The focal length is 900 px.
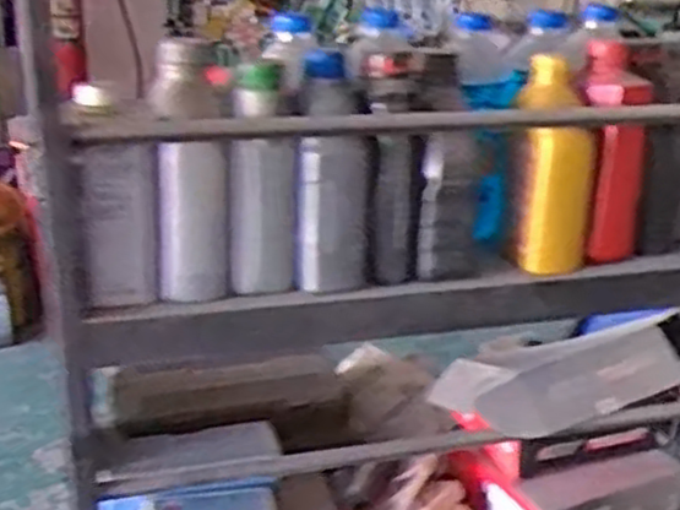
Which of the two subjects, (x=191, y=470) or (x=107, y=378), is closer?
(x=191, y=470)

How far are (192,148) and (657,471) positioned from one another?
26.84 inches

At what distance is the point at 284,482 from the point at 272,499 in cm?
3.1

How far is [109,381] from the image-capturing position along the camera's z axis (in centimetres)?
117.5

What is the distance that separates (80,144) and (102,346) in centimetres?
18.4

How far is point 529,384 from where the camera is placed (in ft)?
3.390

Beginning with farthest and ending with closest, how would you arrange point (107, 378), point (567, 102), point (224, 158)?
point (107, 378), point (567, 102), point (224, 158)

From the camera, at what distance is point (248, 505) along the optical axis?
1.053 m

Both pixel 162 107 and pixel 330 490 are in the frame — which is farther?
pixel 330 490

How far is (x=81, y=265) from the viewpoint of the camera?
85.9 cm

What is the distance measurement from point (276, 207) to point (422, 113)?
16.5 centimetres

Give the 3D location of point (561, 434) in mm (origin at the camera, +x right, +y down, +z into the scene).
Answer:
(253, 205, 1026)

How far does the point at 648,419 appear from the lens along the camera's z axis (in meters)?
1.049

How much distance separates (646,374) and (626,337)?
5.9 centimetres

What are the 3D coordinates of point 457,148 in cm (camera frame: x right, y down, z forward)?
(11.3, -10.2, 86.5)

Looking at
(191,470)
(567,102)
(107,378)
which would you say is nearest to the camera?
(567,102)

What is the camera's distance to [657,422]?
105.9cm

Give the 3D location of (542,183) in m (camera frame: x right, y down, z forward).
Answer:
(0.205, -0.073, 0.910)

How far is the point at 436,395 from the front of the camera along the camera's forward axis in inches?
45.12

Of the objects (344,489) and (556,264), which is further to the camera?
(344,489)

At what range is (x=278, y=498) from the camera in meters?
1.066

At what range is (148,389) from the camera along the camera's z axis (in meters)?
1.188

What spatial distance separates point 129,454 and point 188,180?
0.376 meters
